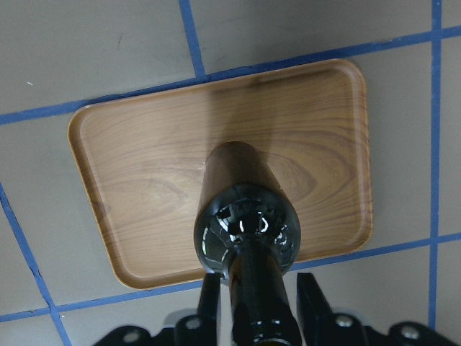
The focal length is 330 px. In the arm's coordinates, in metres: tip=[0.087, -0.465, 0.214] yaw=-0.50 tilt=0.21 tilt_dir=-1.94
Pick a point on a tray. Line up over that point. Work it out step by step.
Tray: pixel (141, 148)
Going straight down, the gripper lands at: (237, 164)
Gap right in the picture ≈ -0.103 m
Gap up in the picture ≈ 0.020 m
Picture right, in the arm's axes = (cos(yaw), sin(yaw)) = (cos(-0.50), sin(-0.50)) = (0.878, -0.479)
Picture up, in the arm's axes = (-sin(yaw), cos(yaw)) = (0.479, 0.878)
Move = gap right × picture right + gap up × picture up = -0.103 × (0.878, -0.479) + 0.020 × (0.479, 0.878) = (-0.081, 0.067) m
Target = tip + move = (0.087, -0.465) + (-0.081, 0.067) = (0.006, -0.398) m
Length of the move = √((-0.081)² + 0.067²) = 0.105 m
Lined up already (within 0.02 m)? 0.105 ≥ 0.02, so no
